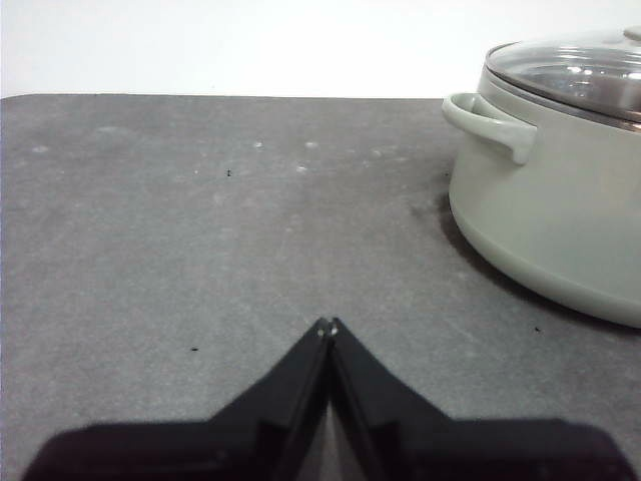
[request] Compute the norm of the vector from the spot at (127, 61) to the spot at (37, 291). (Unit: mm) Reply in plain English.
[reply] Estimated: 495 millimeters.
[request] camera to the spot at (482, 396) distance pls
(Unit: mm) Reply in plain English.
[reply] Depth: 255 millimeters.
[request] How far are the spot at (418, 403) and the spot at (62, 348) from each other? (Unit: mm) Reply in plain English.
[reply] It comes to 257 millimeters.
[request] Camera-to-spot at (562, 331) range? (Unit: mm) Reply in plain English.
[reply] It's roughly 301 millimeters from the lens.
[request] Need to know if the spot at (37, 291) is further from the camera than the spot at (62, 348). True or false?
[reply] True.
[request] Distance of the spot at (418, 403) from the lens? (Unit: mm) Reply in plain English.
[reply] Close to 85 millimeters.
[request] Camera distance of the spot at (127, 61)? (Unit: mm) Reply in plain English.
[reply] Around 688 millimeters.
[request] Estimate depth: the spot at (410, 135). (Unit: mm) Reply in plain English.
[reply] Maybe 599 millimeters.
